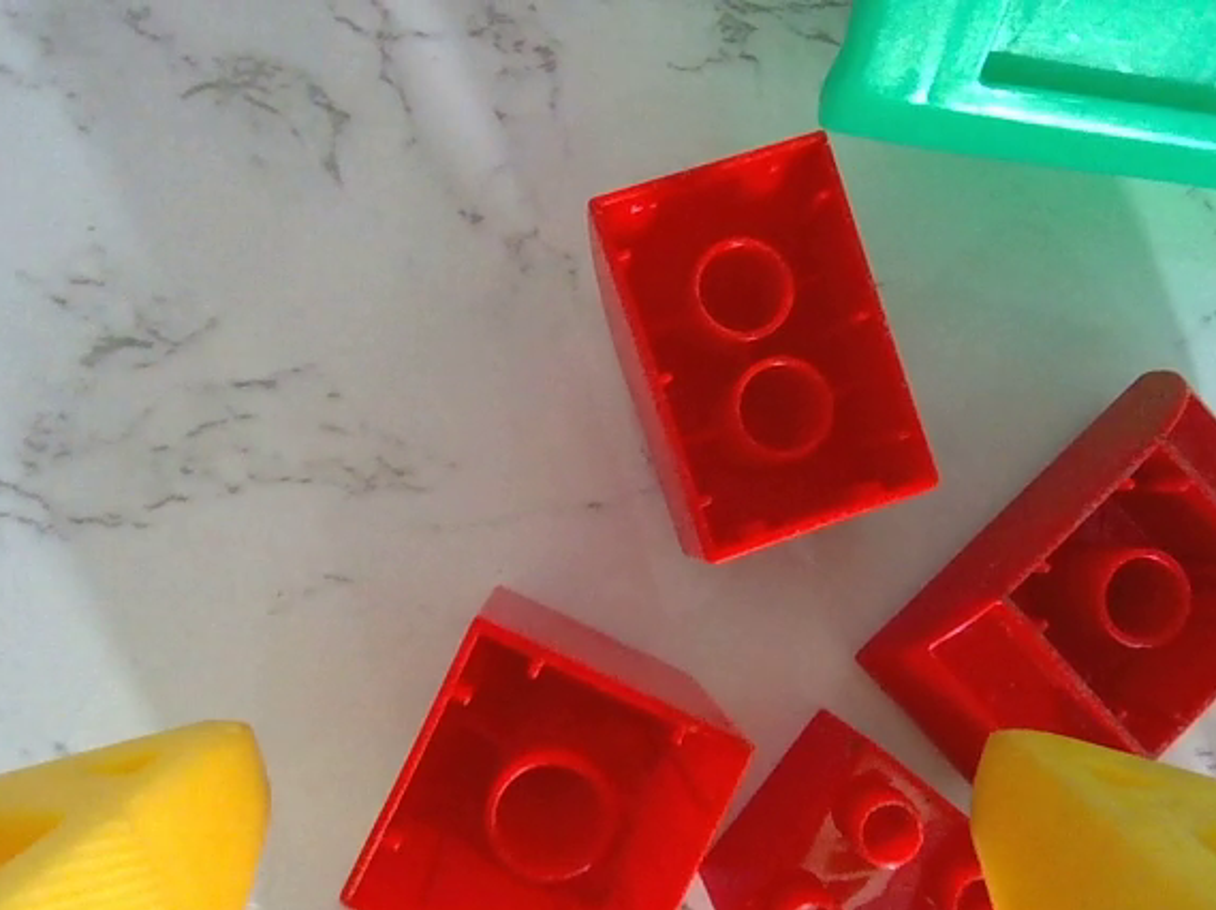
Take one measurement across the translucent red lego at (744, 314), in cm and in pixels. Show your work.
True size ≈ 4.7 cm
Opposite edges: (696, 169), (815, 526)
Apparent size = √((815 - 696)² + (526 - 169)²) = 376 px
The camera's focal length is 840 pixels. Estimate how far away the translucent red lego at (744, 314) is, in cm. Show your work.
Distance = focal length × true size / apparent size = 840 × 4.7 / 376 = 10.5 cm
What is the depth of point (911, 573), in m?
0.13
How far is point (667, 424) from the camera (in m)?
0.10
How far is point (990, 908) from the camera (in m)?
0.11
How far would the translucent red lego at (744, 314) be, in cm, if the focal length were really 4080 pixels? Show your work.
Distance = focal length × true size / apparent size = 4080 × 4.7 / 376 = 51.0 cm
